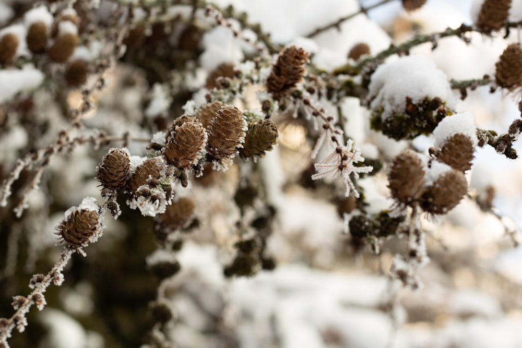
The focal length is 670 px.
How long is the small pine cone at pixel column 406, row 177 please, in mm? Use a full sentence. At full length, the small pine cone at pixel column 406, row 177 measures close to 28 mm.
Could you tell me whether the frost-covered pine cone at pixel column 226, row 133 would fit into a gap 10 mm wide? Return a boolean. False
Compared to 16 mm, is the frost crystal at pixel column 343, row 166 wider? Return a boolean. True
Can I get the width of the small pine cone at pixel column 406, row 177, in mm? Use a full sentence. Width-wise, the small pine cone at pixel column 406, row 177 comes in at 19 mm.
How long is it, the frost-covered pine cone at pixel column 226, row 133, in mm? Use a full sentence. Measured along its longest side, the frost-covered pine cone at pixel column 226, row 133 is about 30 mm.
